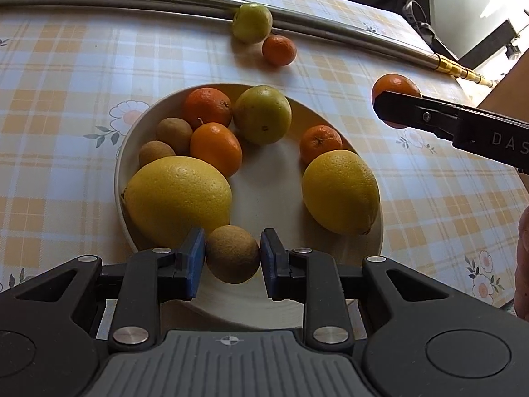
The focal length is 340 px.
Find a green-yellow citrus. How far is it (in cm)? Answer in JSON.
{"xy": [263, 115], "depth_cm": 25.1}
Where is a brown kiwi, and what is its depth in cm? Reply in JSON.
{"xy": [232, 253], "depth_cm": 12.9}
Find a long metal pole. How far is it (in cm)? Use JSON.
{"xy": [56, 0], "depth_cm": 31.8}
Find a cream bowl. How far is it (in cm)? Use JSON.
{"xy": [275, 192], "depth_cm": 25.5}
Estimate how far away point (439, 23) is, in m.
1.15
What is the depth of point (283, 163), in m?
0.28
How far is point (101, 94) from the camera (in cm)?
27.2
